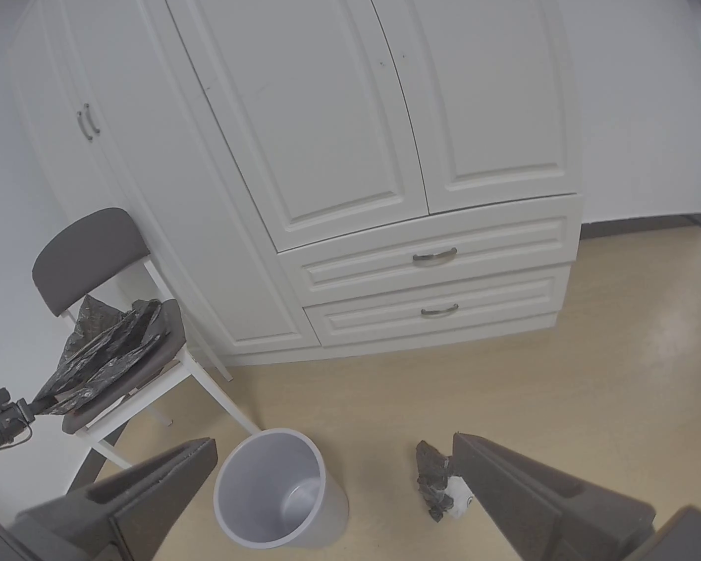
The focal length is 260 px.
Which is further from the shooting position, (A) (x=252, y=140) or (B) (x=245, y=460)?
(A) (x=252, y=140)

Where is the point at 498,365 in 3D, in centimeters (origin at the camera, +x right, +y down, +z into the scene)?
(44.8, 24.3, 68.7)

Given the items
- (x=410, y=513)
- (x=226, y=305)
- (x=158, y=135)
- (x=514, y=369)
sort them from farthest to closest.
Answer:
(x=226, y=305)
(x=514, y=369)
(x=158, y=135)
(x=410, y=513)

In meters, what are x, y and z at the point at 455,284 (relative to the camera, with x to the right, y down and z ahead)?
(0.285, 0.006, 0.677)

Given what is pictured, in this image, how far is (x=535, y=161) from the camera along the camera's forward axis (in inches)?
19.38

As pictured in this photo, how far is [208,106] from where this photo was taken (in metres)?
0.48

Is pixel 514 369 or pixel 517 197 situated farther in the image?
pixel 514 369

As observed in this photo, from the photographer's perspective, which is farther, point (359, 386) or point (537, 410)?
point (359, 386)

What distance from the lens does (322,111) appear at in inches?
19.41

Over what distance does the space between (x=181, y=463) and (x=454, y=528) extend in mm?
612

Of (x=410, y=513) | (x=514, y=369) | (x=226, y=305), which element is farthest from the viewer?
(x=226, y=305)

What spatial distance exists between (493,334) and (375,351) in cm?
39.9

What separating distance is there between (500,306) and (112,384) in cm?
100.2

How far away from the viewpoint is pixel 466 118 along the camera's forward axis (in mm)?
472

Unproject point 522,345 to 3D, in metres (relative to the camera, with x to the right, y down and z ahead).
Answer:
(0.551, 0.190, 0.721)

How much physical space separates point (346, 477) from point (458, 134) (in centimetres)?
82.8

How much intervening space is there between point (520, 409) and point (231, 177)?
93.8 cm

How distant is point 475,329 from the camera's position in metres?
0.76

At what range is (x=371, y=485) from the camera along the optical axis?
1.630ft

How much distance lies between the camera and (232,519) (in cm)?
31.5

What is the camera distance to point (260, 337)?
873 mm

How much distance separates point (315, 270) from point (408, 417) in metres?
0.47

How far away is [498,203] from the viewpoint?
555mm
